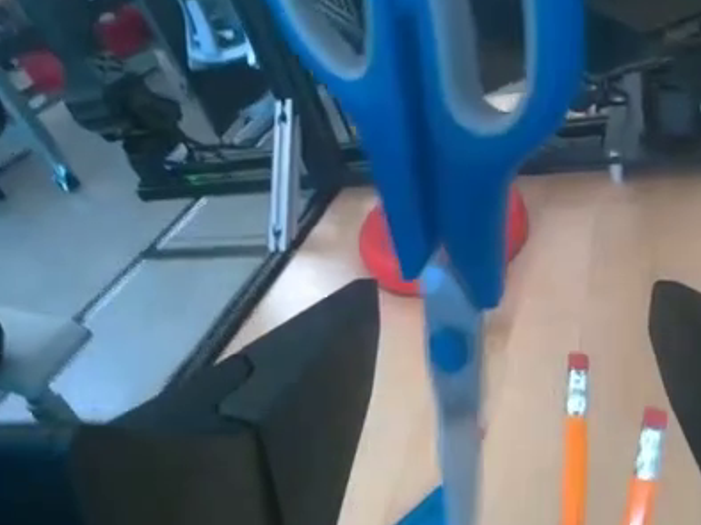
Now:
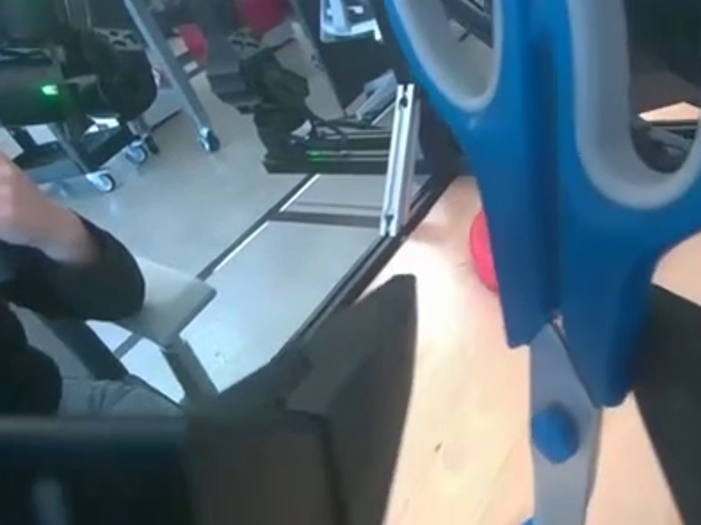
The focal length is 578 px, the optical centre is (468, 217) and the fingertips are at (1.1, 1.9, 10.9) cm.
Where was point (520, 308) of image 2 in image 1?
[410, 245]
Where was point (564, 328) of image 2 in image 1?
[447, 253]
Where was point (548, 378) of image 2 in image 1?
[440, 308]
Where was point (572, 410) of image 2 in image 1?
[461, 327]
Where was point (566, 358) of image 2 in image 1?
[451, 280]
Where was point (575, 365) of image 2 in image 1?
[459, 282]
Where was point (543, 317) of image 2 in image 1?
[428, 249]
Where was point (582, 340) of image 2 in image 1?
[462, 260]
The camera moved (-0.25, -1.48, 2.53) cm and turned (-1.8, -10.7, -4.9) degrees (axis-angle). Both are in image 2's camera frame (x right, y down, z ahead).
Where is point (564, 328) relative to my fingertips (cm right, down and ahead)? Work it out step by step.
In image 1: (447, 253)
Lens distortion: small
Corrected for the turn = (447, 253) rotated by (1.8, 10.7, 4.9) degrees = (553, 238)
Parallax in y = 238 - 328 = -90 px
Pixels from centre = 238 - 217 = 21 px
Depth = (focal length * move down - pixels from centre * move ahead) / parallax = (578 * (-1.48) - 21 * 2.53) / (-90) = (-855.44 - 53.13) / (-90) = -908.57 / (-90) = 10.1 cm
Right of the camera = (x - centre x) * depth / focal length = (564 - 468) * 10.1 / 578 = 1.7 cm
Down from the camera = (y - centre y) * depth / focal length = (328 - 217) * 10.1 / 578 = 1.9 cm
From the fingertips = (right, down, depth) - fingertips = (1.7, 1.9, 10.1) - (1.1, 1.9, 10.9) = (0.6, 0.0, -0.8) cm
If I closed now, would that point be between the fingertips? yes
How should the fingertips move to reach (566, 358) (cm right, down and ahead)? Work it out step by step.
In image 1: (451, 280)
Lens distortion: small
Corrected for the turn = (451, 280) rotated by (1.8, 10.7, 4.9) degrees = (555, 265)
Parallax in y = 265 - 358 = -93 px
Pixels from centre = 265 - 217 = 48 px
Depth = (focal length * move down - pixels from centre * move ahead) / parallax = (578 * (-1.48) - 48 * 2.53) / (-93) = (-855.44 - 121.44) / (-93) = -976.88 / (-93) = 10.5 cm
Right of the camera = (x - centre x) * depth / focal length = (566 - 468) * 10.5 / 578 = 1.8 cm
Down from the camera = (y - centre y) * depth / focal length = (358 - 217) * 10.5 / 578 = 2.6 cm
From the fingertips = (right, down, depth) - fingertips = (1.8, 2.6, 10.5) - (1.1, 1.9, 10.9) = (0.7, 0.7, -0.4) cm
If I closed now, would that point be between the fingertips? yes
